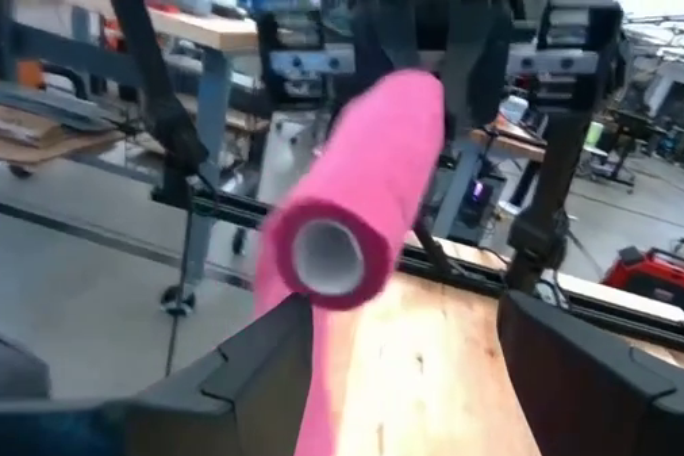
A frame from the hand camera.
To grasp the long pink fabric bandage at pixel column 334, row 230, the jaws have to slide left.
In the gripper's camera frame, the direction toward the long pink fabric bandage at pixel column 334, row 230 is up.
